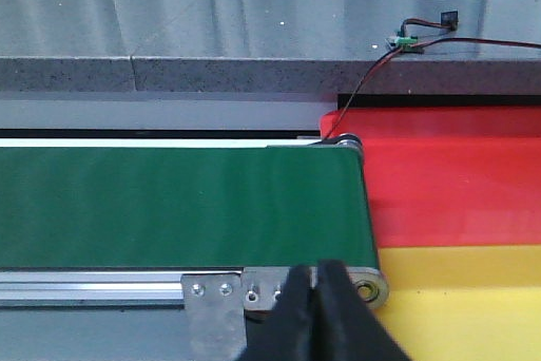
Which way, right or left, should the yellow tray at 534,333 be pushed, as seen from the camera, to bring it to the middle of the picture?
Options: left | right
left
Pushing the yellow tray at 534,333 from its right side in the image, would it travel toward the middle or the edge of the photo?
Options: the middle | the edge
the middle
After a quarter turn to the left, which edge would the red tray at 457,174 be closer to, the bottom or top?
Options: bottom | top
top
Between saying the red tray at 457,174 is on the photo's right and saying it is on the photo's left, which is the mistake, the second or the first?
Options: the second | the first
the second
